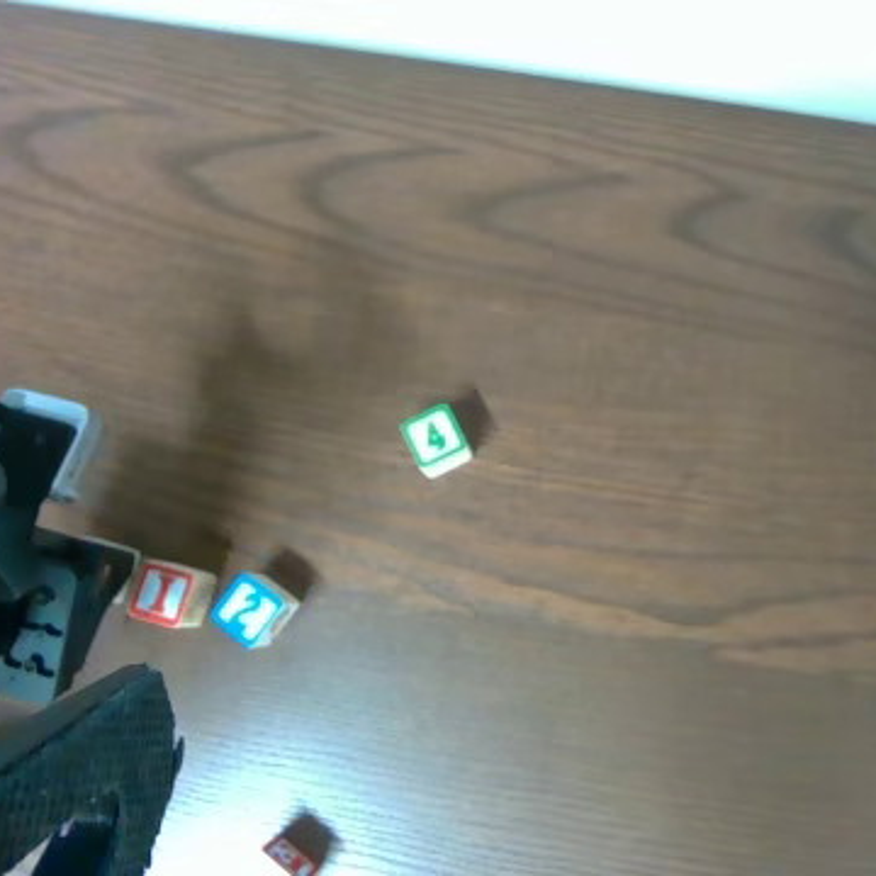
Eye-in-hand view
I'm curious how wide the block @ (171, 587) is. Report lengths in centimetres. 4.2 cm
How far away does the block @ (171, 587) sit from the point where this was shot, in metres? 0.426 m
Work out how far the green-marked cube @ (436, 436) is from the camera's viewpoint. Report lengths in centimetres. 44.2 cm
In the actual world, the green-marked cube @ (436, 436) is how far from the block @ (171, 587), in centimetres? 16.4 cm
